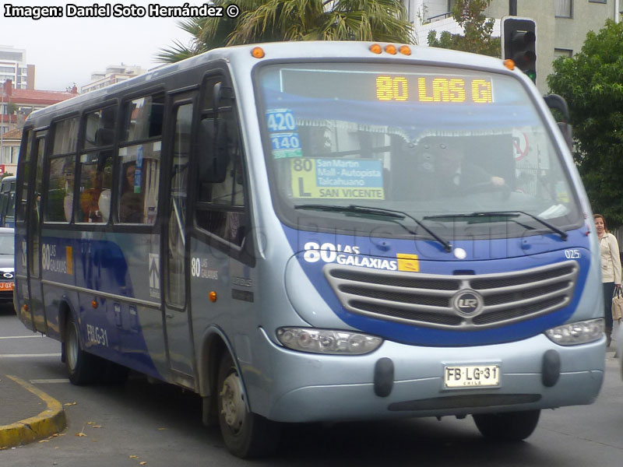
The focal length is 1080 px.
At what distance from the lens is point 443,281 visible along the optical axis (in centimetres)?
627

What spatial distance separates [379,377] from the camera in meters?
6.10

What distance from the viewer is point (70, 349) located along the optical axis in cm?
1107

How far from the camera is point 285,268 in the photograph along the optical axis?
6.20 metres

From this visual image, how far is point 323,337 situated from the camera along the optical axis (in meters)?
6.11

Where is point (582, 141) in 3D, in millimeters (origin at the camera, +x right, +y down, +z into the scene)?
(7582, -2578, 30266)

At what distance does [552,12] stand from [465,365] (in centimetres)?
3485

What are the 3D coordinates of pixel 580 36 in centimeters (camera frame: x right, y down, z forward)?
(1009, -740, 4062)

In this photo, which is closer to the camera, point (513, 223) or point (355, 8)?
point (513, 223)

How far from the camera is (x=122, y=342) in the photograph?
9.15m

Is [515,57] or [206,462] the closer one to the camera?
[206,462]

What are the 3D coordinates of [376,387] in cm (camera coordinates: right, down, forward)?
(37, 87, 611)

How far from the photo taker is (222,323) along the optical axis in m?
6.90

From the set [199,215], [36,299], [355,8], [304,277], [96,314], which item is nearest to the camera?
[304,277]

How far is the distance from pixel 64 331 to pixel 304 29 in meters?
9.48

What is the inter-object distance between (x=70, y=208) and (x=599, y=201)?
70.6 feet

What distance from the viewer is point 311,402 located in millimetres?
6086

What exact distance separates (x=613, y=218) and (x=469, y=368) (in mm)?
24360

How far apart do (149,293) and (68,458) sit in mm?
1533

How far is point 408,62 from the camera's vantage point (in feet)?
23.6

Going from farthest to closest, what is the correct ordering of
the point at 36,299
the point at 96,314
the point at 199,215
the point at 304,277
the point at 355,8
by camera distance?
the point at 355,8 → the point at 36,299 → the point at 96,314 → the point at 199,215 → the point at 304,277

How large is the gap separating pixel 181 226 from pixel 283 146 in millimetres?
1417
